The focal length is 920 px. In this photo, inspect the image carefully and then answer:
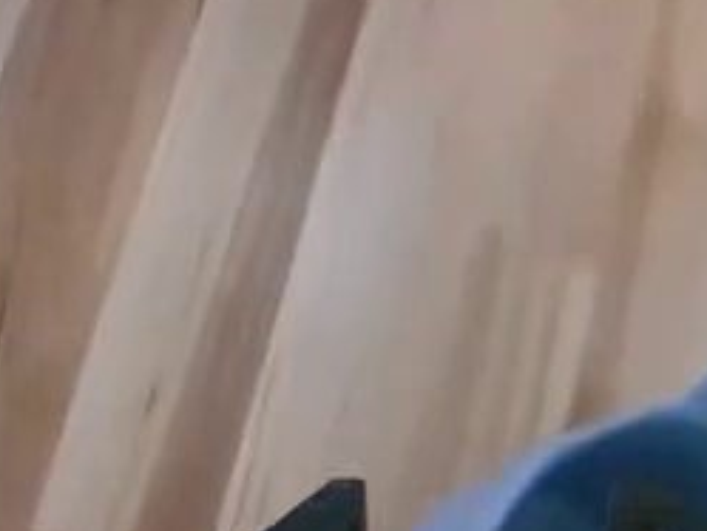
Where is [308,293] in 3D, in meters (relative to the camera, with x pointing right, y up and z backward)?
(-0.012, -0.008, -0.255)

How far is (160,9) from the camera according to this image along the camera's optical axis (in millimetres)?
269

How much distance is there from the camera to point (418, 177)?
27.0 centimetres

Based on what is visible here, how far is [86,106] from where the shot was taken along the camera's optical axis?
25.8cm

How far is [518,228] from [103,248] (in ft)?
0.382

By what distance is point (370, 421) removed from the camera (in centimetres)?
24.9

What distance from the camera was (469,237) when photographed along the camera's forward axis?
0.268 m

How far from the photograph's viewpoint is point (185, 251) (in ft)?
0.829

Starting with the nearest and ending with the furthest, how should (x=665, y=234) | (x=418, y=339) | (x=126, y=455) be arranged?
(x=126, y=455), (x=418, y=339), (x=665, y=234)

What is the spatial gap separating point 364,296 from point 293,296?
0.065 feet

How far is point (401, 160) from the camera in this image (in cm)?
27.0

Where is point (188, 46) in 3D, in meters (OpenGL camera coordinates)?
(-0.045, 0.060, -0.268)

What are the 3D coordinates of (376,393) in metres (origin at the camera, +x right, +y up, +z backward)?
(0.007, -0.035, -0.251)

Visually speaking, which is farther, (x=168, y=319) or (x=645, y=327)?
(x=645, y=327)

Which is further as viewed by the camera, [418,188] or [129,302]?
[418,188]

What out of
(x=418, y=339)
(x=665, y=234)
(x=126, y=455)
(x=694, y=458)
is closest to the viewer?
(x=694, y=458)

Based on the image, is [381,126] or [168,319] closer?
[168,319]

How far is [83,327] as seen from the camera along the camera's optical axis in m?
0.243

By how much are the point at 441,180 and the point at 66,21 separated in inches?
4.39

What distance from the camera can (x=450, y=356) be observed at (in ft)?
0.845

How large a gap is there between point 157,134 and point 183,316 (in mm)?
51

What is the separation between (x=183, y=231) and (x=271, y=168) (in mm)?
30

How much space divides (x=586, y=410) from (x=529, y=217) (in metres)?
0.059
